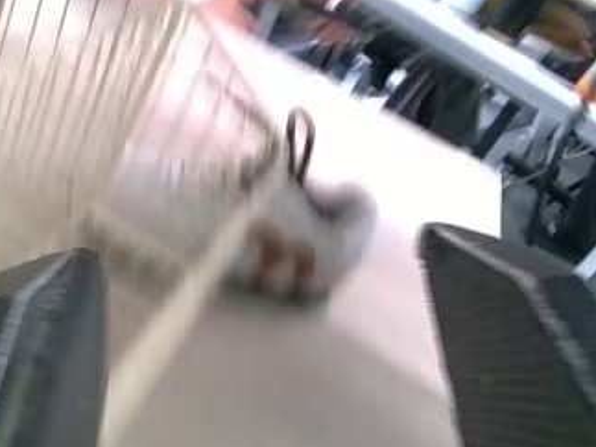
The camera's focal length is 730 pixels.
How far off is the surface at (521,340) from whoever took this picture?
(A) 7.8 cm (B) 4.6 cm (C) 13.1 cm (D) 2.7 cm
A

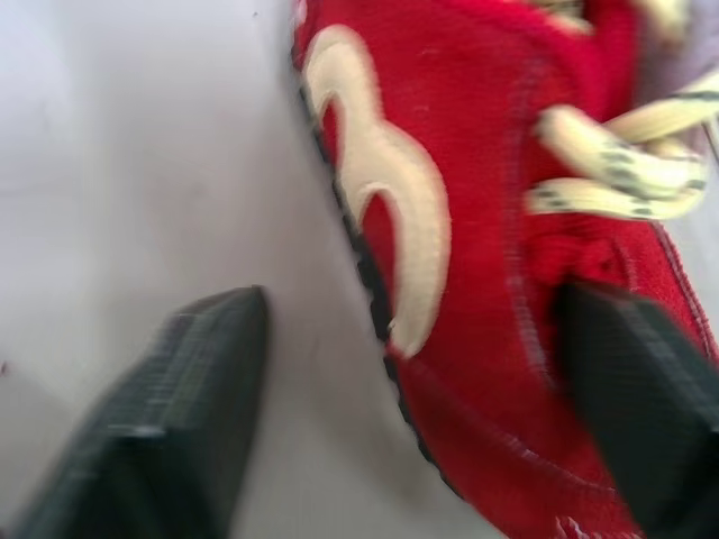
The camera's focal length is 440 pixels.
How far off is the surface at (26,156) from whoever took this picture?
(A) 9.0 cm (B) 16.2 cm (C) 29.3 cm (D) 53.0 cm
A

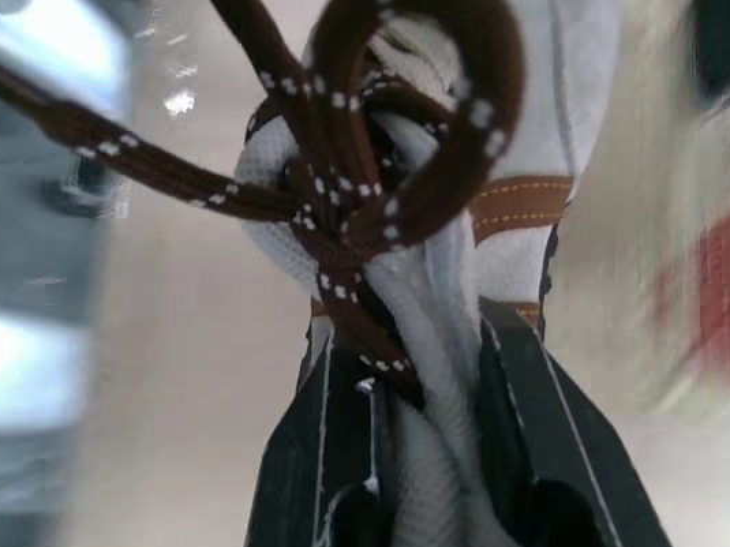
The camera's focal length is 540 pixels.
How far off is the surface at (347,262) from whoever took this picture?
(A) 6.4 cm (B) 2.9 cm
A

